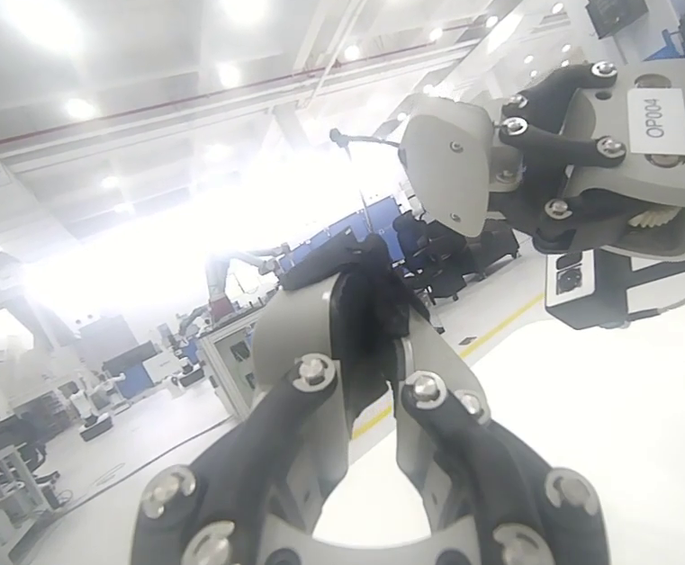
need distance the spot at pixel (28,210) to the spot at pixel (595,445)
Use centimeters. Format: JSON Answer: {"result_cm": 872.9}
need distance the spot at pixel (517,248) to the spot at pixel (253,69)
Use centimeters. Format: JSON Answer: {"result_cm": 565.4}
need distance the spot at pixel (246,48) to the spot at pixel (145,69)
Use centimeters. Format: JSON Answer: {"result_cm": 162.4}
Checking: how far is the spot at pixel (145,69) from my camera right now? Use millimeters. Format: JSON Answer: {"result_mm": 6607}
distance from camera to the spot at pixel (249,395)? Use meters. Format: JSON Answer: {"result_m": 3.388}
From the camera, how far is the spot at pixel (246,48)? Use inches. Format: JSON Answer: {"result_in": 272.9}
